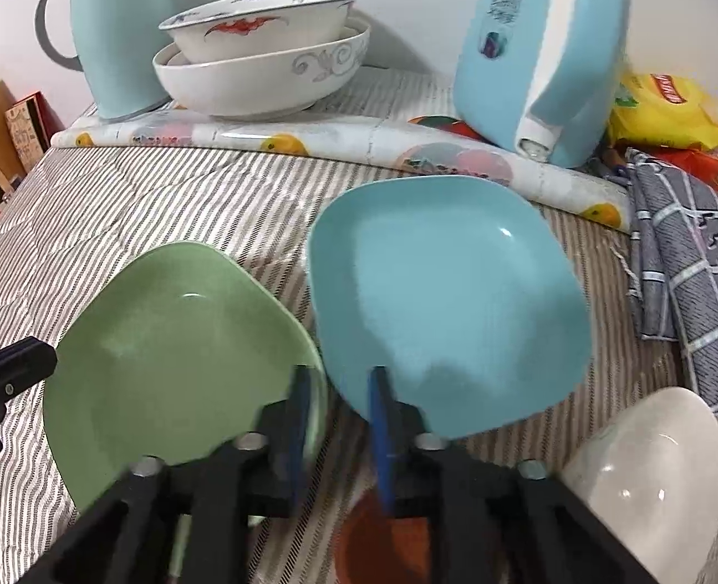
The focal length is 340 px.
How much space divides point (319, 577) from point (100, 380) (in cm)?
15.0

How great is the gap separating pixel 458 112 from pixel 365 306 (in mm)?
203

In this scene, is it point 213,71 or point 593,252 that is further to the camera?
point 593,252

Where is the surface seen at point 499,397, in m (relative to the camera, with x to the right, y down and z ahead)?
(0.069, 0.051, 0.152)

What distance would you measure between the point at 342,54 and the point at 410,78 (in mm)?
141

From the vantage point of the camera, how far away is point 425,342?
0.17 metres

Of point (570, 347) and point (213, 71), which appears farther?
point (213, 71)

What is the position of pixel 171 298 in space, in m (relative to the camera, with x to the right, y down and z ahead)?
(-0.102, 0.004, 0.165)

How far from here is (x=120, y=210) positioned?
216mm

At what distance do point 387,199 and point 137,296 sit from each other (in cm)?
15.2

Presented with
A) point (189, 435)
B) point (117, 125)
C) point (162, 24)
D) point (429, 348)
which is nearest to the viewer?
point (189, 435)

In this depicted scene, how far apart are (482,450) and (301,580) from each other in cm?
10.6

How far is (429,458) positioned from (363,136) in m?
0.21

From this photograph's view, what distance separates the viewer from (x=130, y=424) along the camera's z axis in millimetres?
137

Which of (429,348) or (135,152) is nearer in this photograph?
(429,348)

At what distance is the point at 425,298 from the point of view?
0.18 metres

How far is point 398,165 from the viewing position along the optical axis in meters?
0.22

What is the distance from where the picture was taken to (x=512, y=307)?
176mm

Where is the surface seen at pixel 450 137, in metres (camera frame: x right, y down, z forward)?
(0.066, -0.108, 0.217)

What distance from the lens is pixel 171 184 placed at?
0.23m

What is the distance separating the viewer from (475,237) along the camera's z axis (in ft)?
0.64

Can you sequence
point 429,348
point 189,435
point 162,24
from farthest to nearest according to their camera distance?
point 162,24 → point 429,348 → point 189,435

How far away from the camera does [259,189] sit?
0.22m
